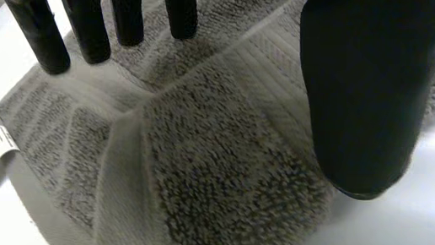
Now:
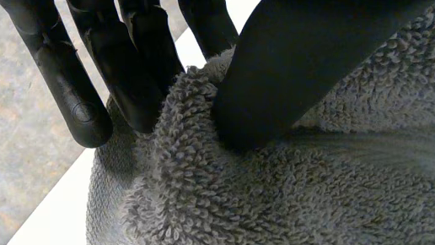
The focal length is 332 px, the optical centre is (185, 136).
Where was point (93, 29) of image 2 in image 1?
moved
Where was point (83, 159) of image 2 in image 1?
out of view
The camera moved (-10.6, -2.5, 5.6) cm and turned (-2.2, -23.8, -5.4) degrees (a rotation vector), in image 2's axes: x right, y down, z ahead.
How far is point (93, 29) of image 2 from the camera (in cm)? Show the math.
Same point in image 1: it moved, so can't triangulate
Estimated depth ≈ 12.3 cm
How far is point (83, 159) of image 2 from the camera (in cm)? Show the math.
Same point in image 1: out of view, so can't triangulate
Estimated depth ≈ 62.0 cm
